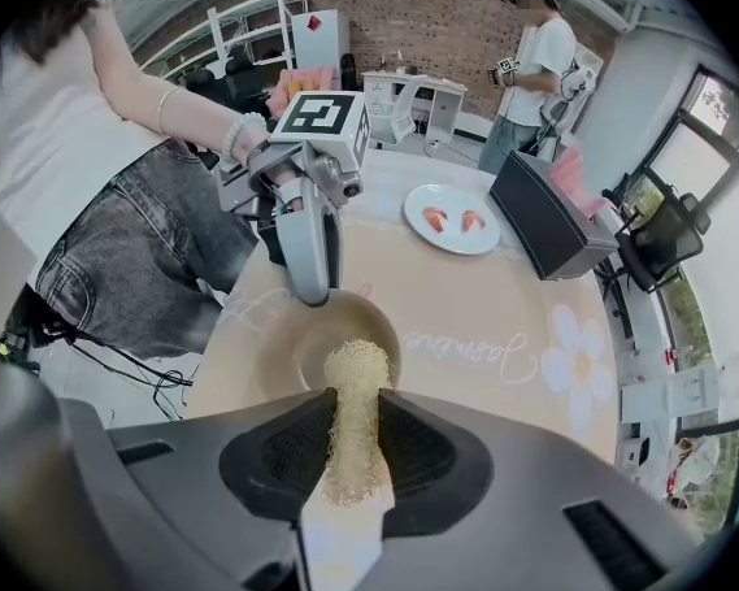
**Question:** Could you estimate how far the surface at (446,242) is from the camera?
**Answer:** The surface at (446,242) sits about 26.4 centimetres away.

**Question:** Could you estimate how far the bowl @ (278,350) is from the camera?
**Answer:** The bowl @ (278,350) sits about 19.6 centimetres away.

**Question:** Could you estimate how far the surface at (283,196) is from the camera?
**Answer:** The surface at (283,196) sits about 13.7 centimetres away.

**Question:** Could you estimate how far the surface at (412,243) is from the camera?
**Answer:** The surface at (412,243) sits about 26.8 centimetres away.

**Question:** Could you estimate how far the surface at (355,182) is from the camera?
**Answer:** The surface at (355,182) sits about 17.1 centimetres away.

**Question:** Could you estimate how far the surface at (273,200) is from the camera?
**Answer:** The surface at (273,200) sits about 17.4 centimetres away.

